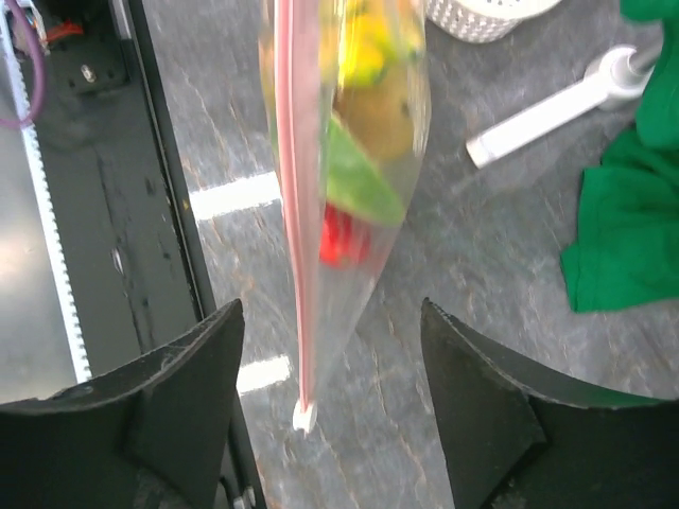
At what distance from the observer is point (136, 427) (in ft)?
0.223

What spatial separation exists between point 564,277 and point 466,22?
0.275 metres

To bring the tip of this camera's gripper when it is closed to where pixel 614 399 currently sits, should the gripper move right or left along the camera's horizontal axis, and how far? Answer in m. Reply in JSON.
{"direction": "right", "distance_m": 0.048}

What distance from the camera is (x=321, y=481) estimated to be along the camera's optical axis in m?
0.409

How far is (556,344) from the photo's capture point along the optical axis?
42.7 cm

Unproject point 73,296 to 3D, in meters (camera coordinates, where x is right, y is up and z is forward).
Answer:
(-0.263, -0.041, 0.411)

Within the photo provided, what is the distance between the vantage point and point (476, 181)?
436 mm

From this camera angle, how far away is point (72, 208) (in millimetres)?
417

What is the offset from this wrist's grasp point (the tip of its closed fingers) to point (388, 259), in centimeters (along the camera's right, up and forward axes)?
(5.5, 1.7, 27.7)

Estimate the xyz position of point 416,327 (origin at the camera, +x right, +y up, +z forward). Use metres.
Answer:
(0.080, -0.073, 0.423)

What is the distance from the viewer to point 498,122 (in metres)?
0.442

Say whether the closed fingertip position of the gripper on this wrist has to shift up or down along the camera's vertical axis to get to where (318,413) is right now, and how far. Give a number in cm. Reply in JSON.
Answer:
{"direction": "down", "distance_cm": 13.6}

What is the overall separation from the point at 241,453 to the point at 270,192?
264 millimetres

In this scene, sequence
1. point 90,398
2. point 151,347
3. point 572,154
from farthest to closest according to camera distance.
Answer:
point 572,154, point 151,347, point 90,398

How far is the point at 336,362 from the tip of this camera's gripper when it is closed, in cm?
28.1

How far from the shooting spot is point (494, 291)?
1.406 feet

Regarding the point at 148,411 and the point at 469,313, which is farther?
the point at 469,313

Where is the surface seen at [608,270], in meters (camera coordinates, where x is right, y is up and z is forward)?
(0.273, -0.015, 0.414)

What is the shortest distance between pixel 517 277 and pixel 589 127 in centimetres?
18.3

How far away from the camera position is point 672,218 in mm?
404

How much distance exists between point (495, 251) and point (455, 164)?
3.96 inches

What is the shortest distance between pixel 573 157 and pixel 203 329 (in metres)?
0.454

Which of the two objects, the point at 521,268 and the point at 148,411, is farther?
the point at 521,268

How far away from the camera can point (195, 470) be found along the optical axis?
9.5cm

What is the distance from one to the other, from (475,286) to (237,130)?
0.971 feet

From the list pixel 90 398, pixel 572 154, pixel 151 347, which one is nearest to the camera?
pixel 90 398
